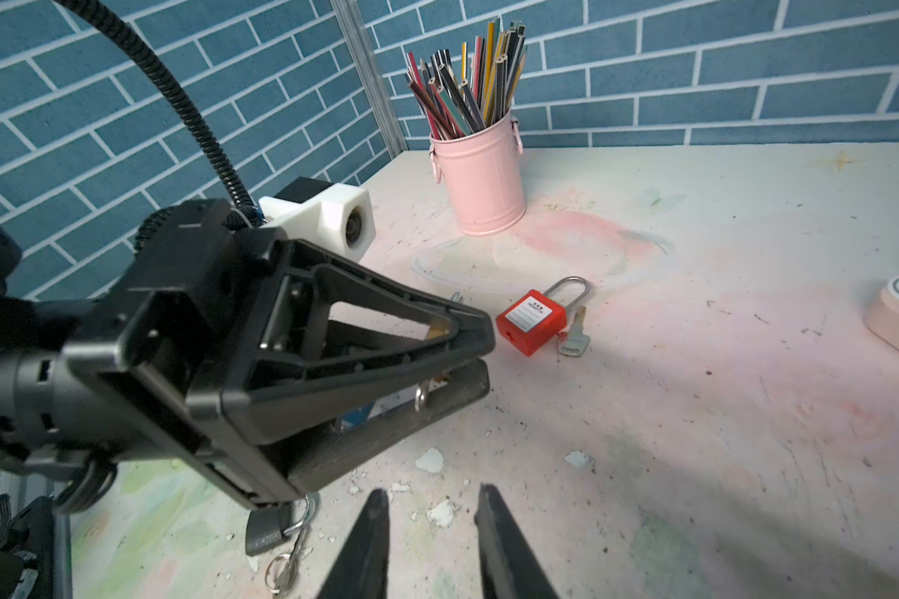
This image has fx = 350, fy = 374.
### If you push the silver key at (575, 341) sideways from its left side, as seen from the camera, does it move away from the gripper or toward the gripper?
Away from the gripper

### If the gripper moved a little to the left in this view, would it get closer to the white label at (531, 311)?
No

